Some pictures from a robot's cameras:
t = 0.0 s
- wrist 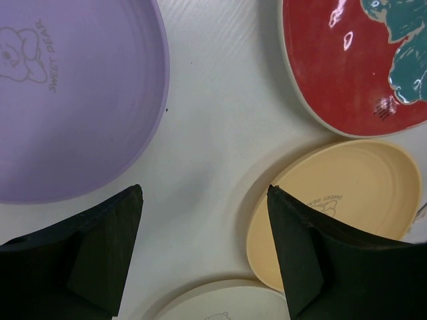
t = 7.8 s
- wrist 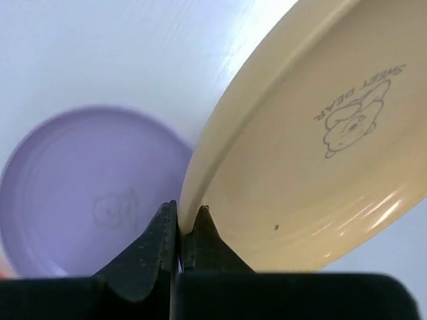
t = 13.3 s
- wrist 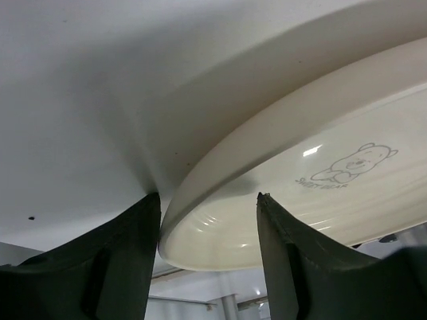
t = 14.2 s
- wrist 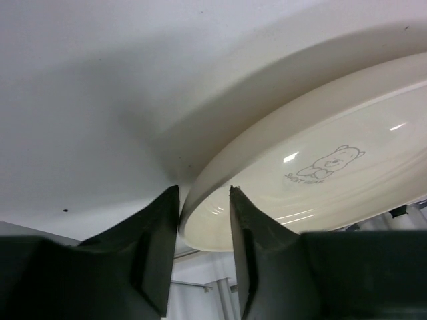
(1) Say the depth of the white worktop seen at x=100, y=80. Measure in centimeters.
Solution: The distance from the camera to the white worktop seen at x=100, y=80 comes out to 8.3 centimeters.
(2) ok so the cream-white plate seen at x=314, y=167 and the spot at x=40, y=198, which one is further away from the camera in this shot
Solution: Looking at the cream-white plate seen at x=314, y=167 and the spot at x=40, y=198, the one further back is the cream-white plate seen at x=314, y=167.
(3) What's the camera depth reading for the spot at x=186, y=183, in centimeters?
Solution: The depth of the spot at x=186, y=183 is 15.6 centimeters.
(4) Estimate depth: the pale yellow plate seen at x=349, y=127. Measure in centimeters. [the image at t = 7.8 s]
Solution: Measured from the camera, the pale yellow plate seen at x=349, y=127 is 17.4 centimeters away.
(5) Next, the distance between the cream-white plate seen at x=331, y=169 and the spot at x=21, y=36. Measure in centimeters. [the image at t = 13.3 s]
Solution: The estimated distance from the spot at x=21, y=36 to the cream-white plate seen at x=331, y=169 is 13.7 centimeters.
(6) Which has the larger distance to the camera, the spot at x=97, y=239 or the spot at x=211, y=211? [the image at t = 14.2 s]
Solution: Of the spot at x=97, y=239 and the spot at x=211, y=211, the one sitting further away is the spot at x=211, y=211.
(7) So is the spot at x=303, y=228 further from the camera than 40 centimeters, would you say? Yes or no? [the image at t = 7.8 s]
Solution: No.
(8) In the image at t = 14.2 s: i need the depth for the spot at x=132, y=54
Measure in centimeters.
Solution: The camera is separated from the spot at x=132, y=54 by 7.8 centimeters.
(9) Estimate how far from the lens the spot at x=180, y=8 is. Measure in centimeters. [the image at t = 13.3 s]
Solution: The estimated depth of the spot at x=180, y=8 from the camera is 7.0 centimeters.
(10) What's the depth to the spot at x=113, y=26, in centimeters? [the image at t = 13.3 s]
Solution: The spot at x=113, y=26 sits 7.1 centimeters from the camera.
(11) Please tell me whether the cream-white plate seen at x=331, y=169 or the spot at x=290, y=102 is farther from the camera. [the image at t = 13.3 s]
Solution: Looking at the cream-white plate seen at x=331, y=169 and the spot at x=290, y=102, the one further back is the cream-white plate seen at x=331, y=169.
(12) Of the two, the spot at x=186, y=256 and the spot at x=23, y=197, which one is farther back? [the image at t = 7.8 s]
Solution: Given the spot at x=186, y=256 and the spot at x=23, y=197, the farther one from the lens is the spot at x=23, y=197.
